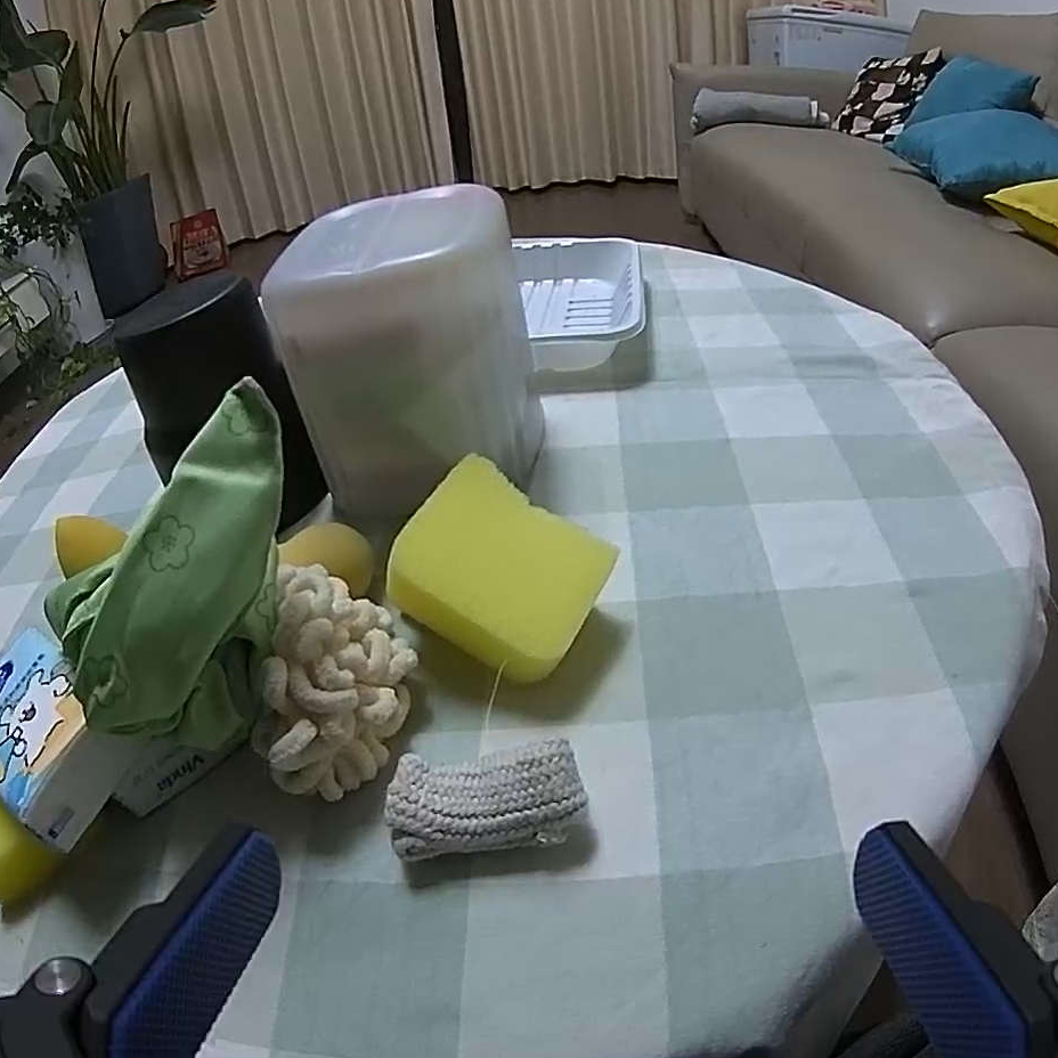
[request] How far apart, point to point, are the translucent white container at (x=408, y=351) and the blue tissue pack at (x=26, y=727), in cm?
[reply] The vector from the translucent white container at (x=408, y=351) to the blue tissue pack at (x=26, y=727) has a length of 18.2 centimeters.
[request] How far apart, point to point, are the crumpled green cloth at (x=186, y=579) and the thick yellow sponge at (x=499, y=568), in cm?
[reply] The vector from the crumpled green cloth at (x=186, y=579) to the thick yellow sponge at (x=499, y=568) has a length of 9.6 centimeters.
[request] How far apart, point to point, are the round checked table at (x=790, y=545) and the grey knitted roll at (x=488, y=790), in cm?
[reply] The vector from the round checked table at (x=790, y=545) to the grey knitted roll at (x=488, y=790) has a length of 15.7 centimeters.
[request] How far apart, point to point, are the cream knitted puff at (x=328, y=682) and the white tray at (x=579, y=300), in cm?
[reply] The vector from the cream knitted puff at (x=328, y=682) to the white tray at (x=579, y=300) has a length of 36.8 centimeters.
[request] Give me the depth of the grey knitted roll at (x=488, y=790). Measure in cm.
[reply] In camera coordinates, the grey knitted roll at (x=488, y=790) has a depth of 18.0 centimeters.
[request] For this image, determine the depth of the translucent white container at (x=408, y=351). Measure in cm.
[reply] In camera coordinates, the translucent white container at (x=408, y=351) has a depth of 23.2 centimeters.
